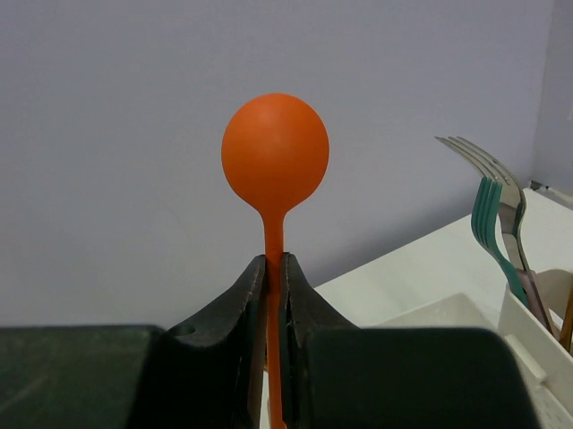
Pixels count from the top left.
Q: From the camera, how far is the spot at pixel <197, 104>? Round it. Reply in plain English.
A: Somewhere near 33 cm.
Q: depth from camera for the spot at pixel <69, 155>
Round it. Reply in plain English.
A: The depth is 32 cm.
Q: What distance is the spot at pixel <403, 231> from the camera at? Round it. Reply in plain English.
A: 50 cm.
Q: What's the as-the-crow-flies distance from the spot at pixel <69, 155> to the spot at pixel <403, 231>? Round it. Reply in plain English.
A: They're about 41 cm apart.
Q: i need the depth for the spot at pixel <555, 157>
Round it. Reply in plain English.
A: The depth is 48 cm.
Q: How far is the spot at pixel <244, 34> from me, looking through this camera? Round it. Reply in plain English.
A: It's 31 cm away.
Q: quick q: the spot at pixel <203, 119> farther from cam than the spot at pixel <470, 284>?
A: nope
